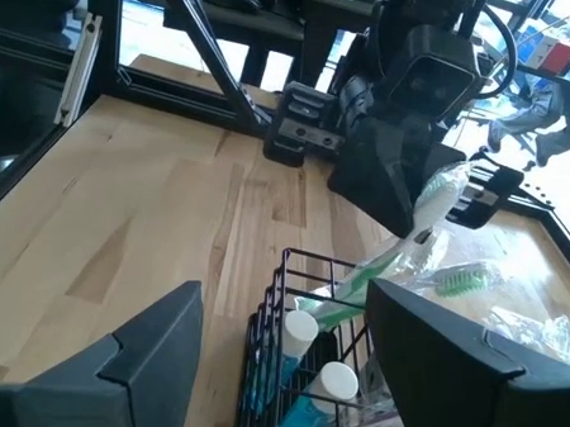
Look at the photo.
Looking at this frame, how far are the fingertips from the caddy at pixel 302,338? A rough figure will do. Measured from the fingertips, the caddy at pixel 302,338 is 15 centimeters away.
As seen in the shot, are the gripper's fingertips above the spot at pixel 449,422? Yes.
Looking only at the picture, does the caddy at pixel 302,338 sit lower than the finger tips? Yes.
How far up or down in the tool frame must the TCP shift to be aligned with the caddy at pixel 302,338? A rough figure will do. In gripper coordinates, the vertical correction needed to align with the caddy at pixel 302,338 is 10 centimeters down.
